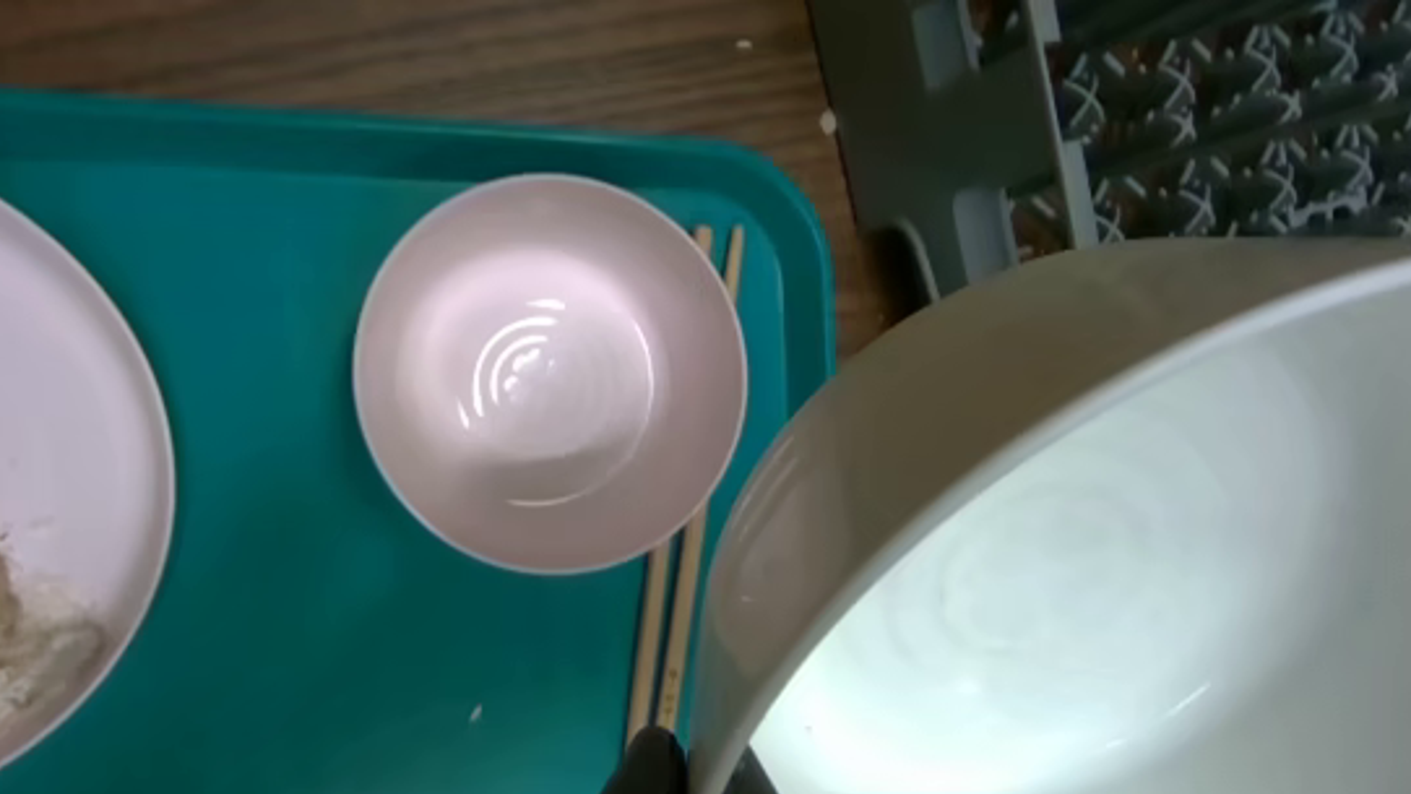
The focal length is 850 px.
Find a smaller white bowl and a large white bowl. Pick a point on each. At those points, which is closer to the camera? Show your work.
Smaller white bowl: at (547, 339), depth: about 29.5 cm
Large white bowl: at (1110, 662), depth: about 13.5 cm
Depths: 13.5 < 29.5
Closer: large white bowl
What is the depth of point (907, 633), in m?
0.130
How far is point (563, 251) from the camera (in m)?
0.284
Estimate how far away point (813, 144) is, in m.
0.336
